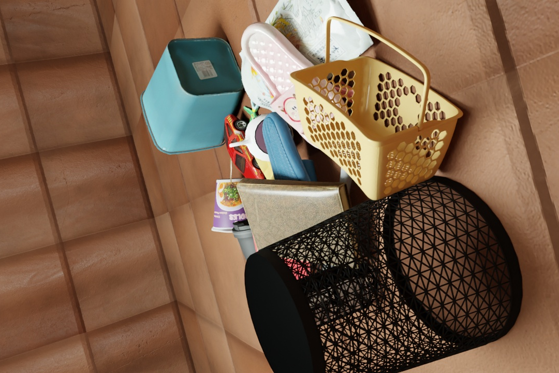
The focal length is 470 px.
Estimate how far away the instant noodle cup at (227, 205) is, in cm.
115.8
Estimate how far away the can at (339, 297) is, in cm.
75.8
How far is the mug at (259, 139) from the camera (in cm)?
89.2
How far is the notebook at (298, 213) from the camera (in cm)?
77.9
